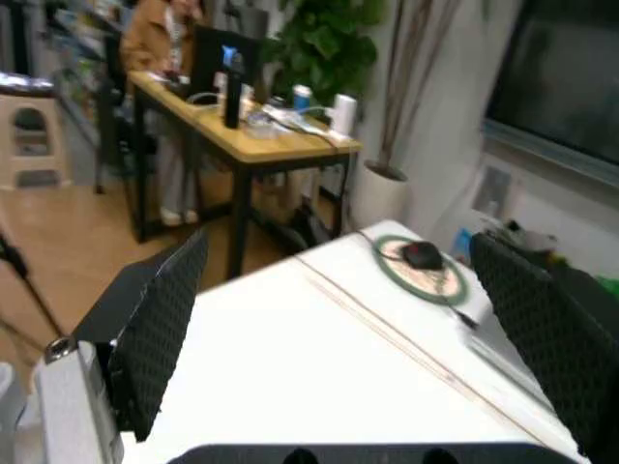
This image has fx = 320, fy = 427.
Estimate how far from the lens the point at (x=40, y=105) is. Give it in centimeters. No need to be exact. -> 189
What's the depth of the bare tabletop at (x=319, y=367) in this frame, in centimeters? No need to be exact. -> 43
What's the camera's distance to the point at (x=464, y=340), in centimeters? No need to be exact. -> 54
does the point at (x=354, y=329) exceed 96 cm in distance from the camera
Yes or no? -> No
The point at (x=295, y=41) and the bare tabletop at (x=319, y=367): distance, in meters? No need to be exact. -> 2.33
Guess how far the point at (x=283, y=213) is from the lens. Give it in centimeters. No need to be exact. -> 229
